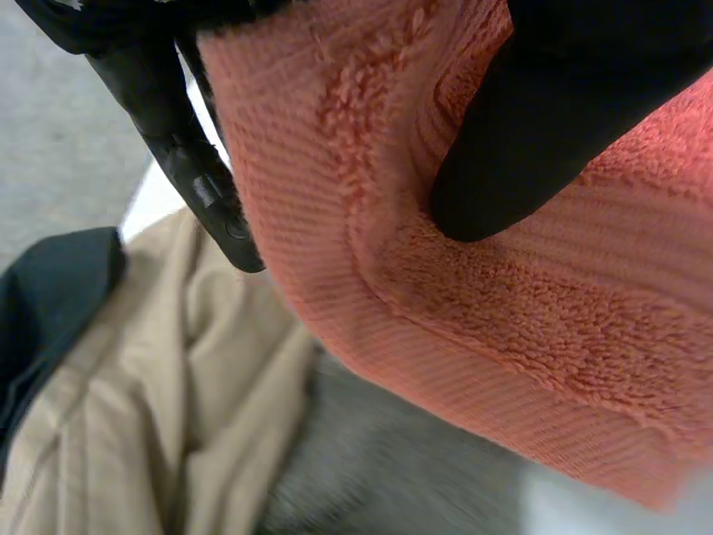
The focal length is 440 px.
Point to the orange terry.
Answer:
[479, 301]

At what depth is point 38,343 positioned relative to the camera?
0.18 meters

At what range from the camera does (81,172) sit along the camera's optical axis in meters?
0.52

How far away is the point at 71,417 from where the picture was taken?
0.16m

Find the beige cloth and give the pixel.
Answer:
(145, 401)

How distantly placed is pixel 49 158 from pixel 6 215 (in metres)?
0.08

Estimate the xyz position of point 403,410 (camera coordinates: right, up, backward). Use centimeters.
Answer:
(2.0, -6.0, -18.7)

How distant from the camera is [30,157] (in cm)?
48.8

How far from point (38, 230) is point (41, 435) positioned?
0.46m

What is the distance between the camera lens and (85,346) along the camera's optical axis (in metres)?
0.18

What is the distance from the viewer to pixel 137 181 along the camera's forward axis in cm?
56.6

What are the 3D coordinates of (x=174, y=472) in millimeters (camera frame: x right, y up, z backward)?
(-69, -76, -164)

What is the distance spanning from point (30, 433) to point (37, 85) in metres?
0.47

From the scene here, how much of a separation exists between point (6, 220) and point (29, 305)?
0.41 meters

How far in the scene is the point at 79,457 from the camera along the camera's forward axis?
154mm

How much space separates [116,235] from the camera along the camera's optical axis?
0.20 meters
